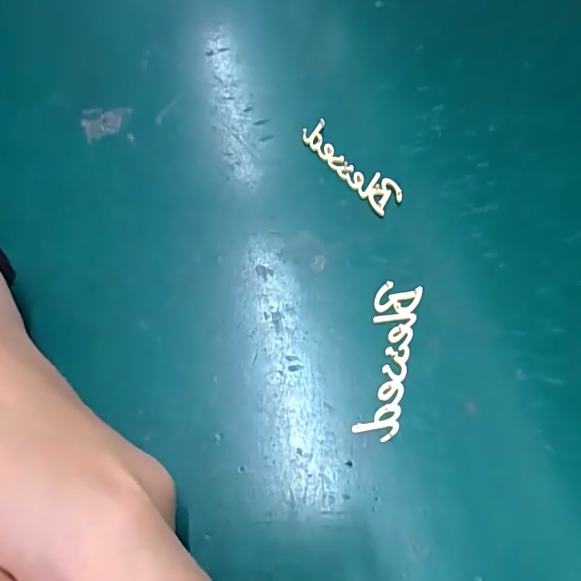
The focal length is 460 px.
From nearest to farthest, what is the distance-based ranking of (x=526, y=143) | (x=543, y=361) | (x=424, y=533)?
1. (x=424, y=533)
2. (x=543, y=361)
3. (x=526, y=143)

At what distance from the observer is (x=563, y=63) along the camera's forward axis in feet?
0.860

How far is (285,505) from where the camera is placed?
158mm

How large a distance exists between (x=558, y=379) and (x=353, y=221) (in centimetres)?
10.6

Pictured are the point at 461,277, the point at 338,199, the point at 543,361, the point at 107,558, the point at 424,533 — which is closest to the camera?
the point at 107,558

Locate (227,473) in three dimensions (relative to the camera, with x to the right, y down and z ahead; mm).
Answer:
(-22, 65, 163)

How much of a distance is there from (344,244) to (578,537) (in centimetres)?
13.7

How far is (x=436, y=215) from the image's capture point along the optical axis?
21.9cm

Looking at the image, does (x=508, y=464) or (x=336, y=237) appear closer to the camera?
(x=508, y=464)

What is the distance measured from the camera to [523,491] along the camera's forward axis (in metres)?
0.158

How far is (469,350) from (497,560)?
0.072 metres

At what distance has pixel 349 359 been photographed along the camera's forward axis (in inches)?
7.17

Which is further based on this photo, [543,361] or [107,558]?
[543,361]

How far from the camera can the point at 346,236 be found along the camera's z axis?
0.212m

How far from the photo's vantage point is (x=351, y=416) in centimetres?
17.1

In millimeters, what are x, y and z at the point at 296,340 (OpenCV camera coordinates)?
(2, 20, 187)

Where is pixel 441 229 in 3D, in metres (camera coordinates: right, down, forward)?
(0.070, -0.028, 0.214)

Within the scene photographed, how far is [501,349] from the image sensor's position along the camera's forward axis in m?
0.183

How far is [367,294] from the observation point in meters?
0.196

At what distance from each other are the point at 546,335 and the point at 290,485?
0.118 m

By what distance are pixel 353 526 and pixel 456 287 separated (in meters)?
0.105

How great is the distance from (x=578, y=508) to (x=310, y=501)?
0.298 ft

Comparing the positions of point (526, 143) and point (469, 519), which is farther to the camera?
point (526, 143)
